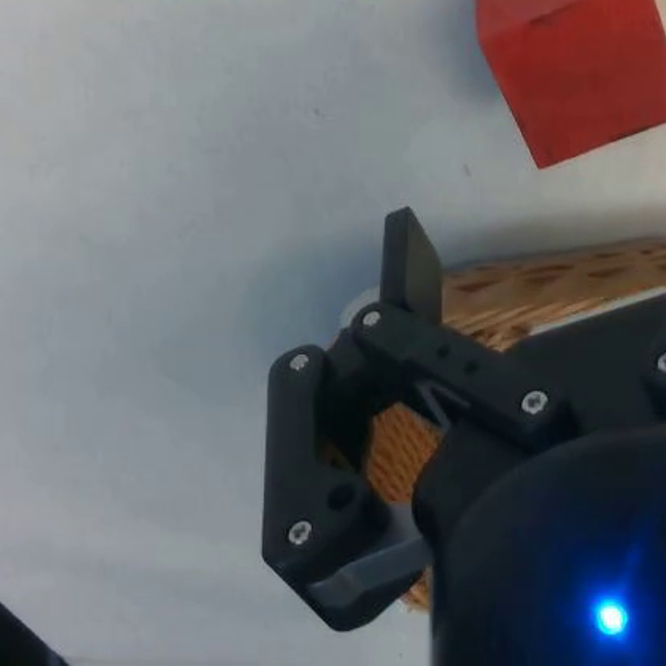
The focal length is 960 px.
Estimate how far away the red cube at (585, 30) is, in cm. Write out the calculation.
Actual span: about 4.7 cm
Edges: (490, 66), (656, 4)
Span in pixels = sqrt((656 - 490)^2 + (66 - 4)^2) = 177 px
Distance from the camera = focal length * actual span / span in pixels = 960 * 4.7 / 177 = 25.5 cm
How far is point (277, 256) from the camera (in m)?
0.386
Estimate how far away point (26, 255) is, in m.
0.384
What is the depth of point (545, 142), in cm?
29.1
